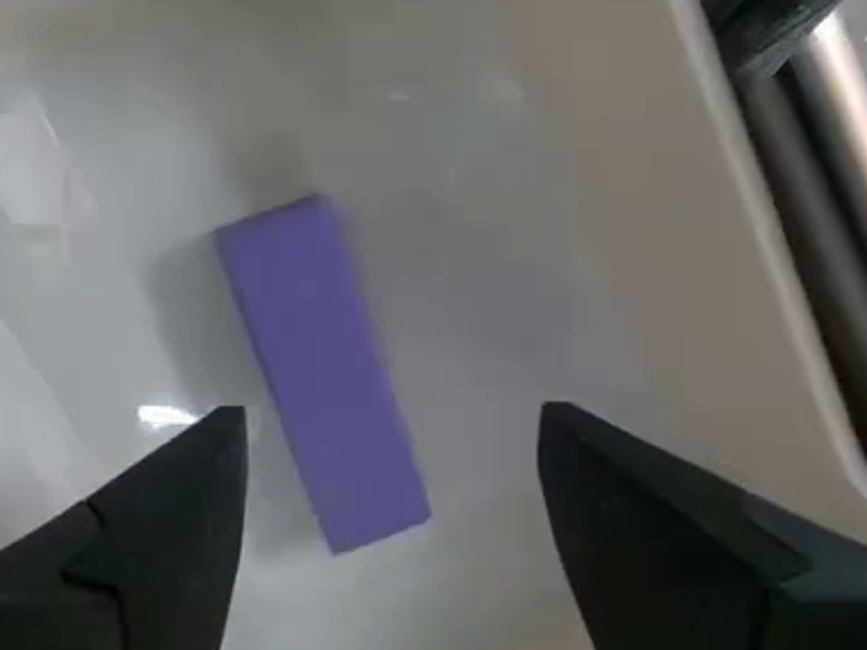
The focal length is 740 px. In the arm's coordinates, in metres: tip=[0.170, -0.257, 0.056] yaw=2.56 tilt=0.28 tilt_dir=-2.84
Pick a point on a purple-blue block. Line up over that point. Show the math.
Purple-blue block: at (284, 256)
Where the gripper would land: (337, 362)
Gap right in the picture ≈ -0.011 m
Gap up in the picture ≈ 0.023 m
Picture right, in the arm's axes = (cos(yaw), sin(yaw)) = (cos(2.56), sin(2.56)) = (-0.836, 0.549)
Picture up, in the arm's axes = (-sin(yaw), cos(yaw)) = (-0.549, -0.836)
Move = gap right · picture right + gap up · picture up = -0.011 · (-0.836, 0.549) + 0.023 · (-0.549, -0.836) = (-0.003, -0.025) m
Target = tip + move = (0.170, -0.257) + (-0.003, -0.025) = (0.167, -0.282) m
Distance to move = √((-0.003)² + (-0.025)²) = 0.025 m
Lined up before moving (within 0.02 m)? 0.025 ≥ 0.02, so no
